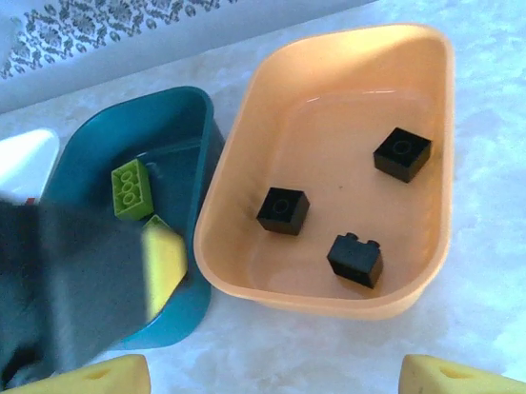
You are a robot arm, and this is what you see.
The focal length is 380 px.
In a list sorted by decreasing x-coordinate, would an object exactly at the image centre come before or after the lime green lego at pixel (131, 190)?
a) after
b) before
b)
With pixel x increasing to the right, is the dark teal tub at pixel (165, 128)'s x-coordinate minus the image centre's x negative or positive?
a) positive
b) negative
b)
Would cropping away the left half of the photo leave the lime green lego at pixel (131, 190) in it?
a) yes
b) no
b)
